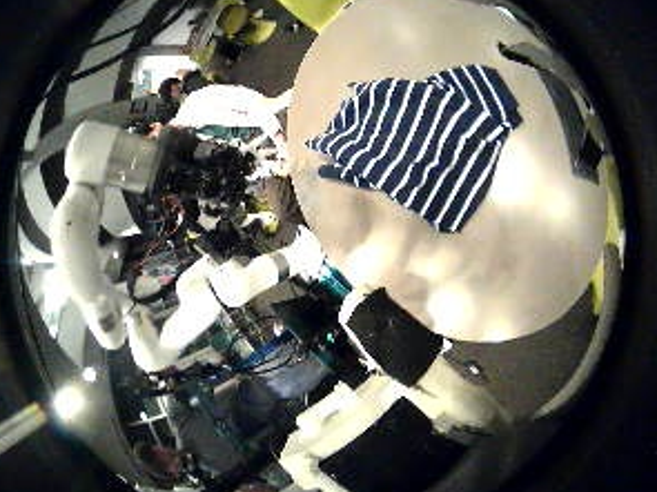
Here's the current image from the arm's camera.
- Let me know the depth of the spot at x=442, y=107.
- The camera is 16.3 centimeters from the spot at x=442, y=107.
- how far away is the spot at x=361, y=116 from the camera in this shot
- Depth: 25.6 centimeters.
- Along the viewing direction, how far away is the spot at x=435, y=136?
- Its depth is about 19.7 centimeters.
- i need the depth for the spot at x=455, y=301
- Maybe 28.5 centimeters.
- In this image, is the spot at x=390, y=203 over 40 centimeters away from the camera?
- No
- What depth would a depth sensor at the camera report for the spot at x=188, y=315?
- Roughly 29.4 centimeters from the viewpoint.
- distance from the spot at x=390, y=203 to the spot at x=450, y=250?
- Best guess: 14.7 centimeters.
